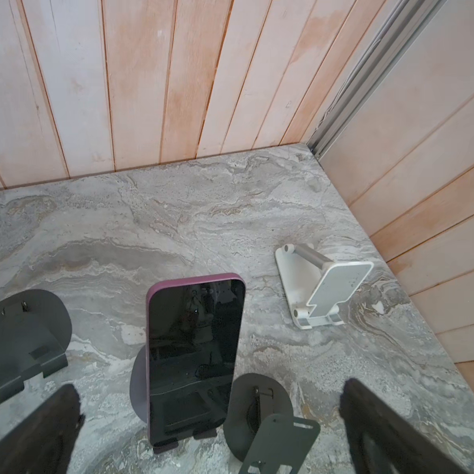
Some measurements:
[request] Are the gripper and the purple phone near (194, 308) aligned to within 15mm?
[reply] no
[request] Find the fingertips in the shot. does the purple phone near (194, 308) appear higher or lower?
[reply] higher
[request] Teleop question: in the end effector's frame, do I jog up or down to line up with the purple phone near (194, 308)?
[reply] down
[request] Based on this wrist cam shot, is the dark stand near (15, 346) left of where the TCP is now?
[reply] yes
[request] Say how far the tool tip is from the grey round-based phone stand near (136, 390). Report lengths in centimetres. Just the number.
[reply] 21.7
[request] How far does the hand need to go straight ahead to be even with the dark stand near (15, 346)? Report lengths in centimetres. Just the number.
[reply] 9.6
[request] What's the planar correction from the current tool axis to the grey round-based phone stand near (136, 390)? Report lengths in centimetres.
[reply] left: 7.3; down: 16.3
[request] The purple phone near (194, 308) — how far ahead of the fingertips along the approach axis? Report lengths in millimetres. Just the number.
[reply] 83
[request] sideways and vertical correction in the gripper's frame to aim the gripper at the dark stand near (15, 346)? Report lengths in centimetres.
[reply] left: 15.2; down: 7.5
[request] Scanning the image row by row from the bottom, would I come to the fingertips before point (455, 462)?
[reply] no
